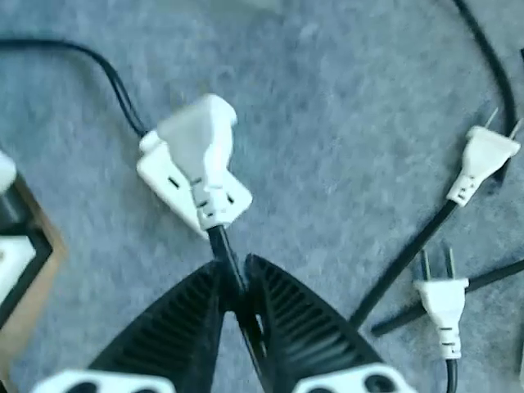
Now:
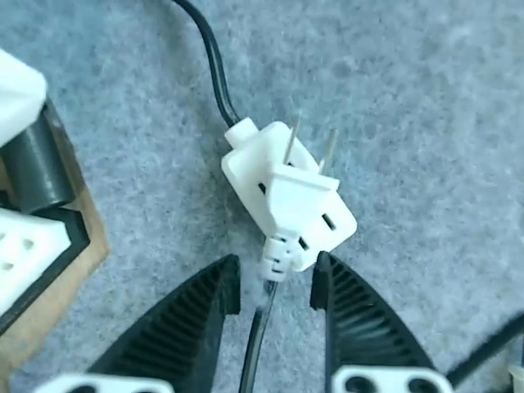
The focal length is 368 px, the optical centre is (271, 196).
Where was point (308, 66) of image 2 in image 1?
[197, 80]
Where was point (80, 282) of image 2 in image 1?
[51, 281]
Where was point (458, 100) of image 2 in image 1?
[322, 82]
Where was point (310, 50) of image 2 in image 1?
[196, 67]
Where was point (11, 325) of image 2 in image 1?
[3, 326]
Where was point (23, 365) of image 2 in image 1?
[18, 356]
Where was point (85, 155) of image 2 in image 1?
[35, 181]
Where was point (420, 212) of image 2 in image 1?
[309, 173]
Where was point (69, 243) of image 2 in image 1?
[35, 252]
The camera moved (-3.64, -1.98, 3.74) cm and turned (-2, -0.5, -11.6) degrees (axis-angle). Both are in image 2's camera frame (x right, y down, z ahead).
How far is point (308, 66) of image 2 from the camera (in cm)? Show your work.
Match in image 1: (197, 80)
Lens distortion: small
With the camera's turn undone = (197, 80) rotated by (2, 0.5, 11.6) degrees = (226, 54)
Disparity in x = 226 − 308 = -82 px
Pixels from centre = 226 − 271 = -45 px
Depth = (focal length × move right − pixels from centre × move ahead) ÷ disparity = (368 × (-3.64) − (-45) × 3.74) ÷ (-82) = (-1339.52 − (-168.3)) ÷ (-82) = -1171.22 ÷ (-82) = 14.3 cm
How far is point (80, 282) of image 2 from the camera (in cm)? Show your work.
Match in image 1: (51, 281)
Lens distortion: small
With the camera's turn undone = (51, 281) rotated by (2, 0.5, 11.6) degrees = (45, 222)
Disparity in y = 222 − 282 = -60 px
Pixels from centre = 222 − 196 = 26 px
Depth = (focal length × move down − pixels from centre × move ahead) ÷ disparity = (368 × (-1.98) − 26 × 3.74) ÷ (-60) = (-728.64 − 97.24) ÷ (-60) = -825.88 ÷ (-60) = 13.8 cm
